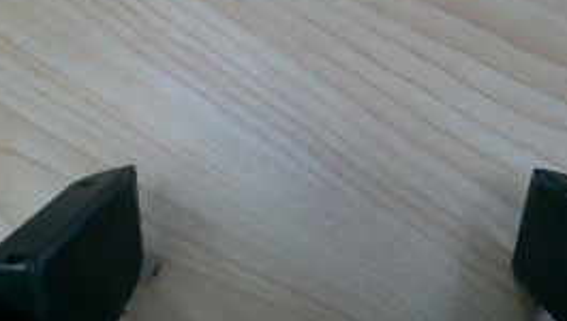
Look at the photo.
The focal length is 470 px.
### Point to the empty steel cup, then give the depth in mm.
Empty steel cup not visible

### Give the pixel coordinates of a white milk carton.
Not in frame

